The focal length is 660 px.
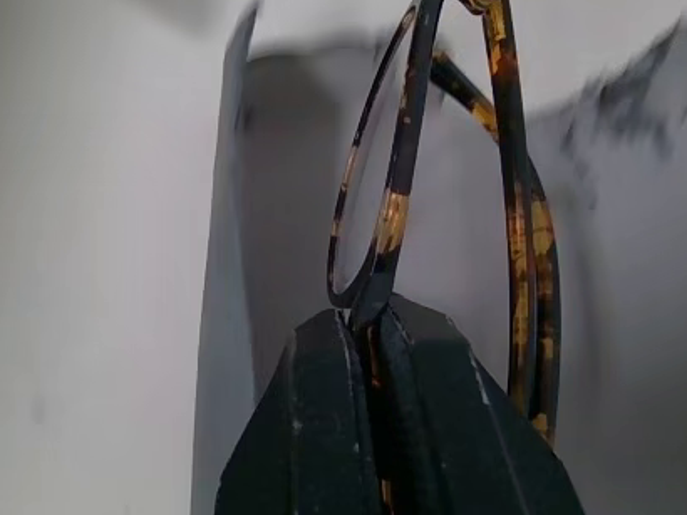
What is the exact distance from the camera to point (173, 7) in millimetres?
195

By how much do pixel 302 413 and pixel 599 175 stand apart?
0.134 m

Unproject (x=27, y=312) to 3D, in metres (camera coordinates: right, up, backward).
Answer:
(-0.074, -0.013, -0.150)

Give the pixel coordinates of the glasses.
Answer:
(387, 208)

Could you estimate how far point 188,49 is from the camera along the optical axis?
0.614ft

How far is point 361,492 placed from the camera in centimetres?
6.0

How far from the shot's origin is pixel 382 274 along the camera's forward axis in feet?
0.294

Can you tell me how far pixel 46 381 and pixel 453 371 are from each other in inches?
4.18

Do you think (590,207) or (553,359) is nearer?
(553,359)

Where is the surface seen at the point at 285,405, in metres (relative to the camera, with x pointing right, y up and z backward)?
(-0.006, -0.016, -0.070)

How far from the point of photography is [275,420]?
0.069m

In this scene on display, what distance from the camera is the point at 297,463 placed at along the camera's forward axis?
0.062 metres

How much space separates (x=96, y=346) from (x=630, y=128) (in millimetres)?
148

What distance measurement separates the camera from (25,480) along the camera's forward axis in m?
0.132

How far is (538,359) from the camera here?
0.345ft

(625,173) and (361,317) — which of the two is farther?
(625,173)

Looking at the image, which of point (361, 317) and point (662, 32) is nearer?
point (361, 317)
